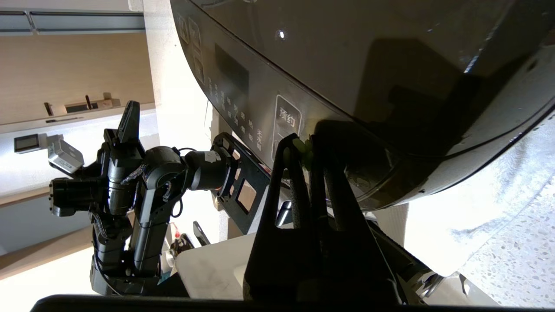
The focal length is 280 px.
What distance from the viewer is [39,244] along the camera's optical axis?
2.823 metres

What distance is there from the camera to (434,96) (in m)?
0.073

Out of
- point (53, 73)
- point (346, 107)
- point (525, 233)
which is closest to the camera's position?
point (346, 107)

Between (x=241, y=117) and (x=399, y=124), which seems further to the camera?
(x=241, y=117)

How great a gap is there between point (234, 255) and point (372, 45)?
0.291 meters

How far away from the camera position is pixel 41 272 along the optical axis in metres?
2.595

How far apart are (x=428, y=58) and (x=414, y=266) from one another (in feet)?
1.534

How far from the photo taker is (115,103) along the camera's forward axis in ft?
8.180

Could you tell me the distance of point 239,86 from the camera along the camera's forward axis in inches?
6.25

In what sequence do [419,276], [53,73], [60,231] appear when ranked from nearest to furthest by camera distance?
[419,276]
[53,73]
[60,231]

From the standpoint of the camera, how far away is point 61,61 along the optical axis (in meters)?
2.140

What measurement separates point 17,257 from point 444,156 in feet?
12.334

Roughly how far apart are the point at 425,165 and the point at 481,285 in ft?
0.892

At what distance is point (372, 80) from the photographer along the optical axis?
0.281ft

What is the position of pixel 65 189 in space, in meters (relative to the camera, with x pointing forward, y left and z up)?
(0.449, 0.339, -0.057)

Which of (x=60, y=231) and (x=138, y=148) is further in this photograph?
(x=60, y=231)

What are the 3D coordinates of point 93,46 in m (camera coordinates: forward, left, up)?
(2.185, 1.425, 0.835)

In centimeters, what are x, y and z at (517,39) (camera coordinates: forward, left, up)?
(6.0, -5.2, 2.5)

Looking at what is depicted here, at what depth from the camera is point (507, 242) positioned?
244 mm

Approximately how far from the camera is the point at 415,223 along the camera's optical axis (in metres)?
0.309

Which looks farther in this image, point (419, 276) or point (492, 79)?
point (419, 276)

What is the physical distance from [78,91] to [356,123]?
2.799 meters

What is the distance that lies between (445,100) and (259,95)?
9.0 centimetres
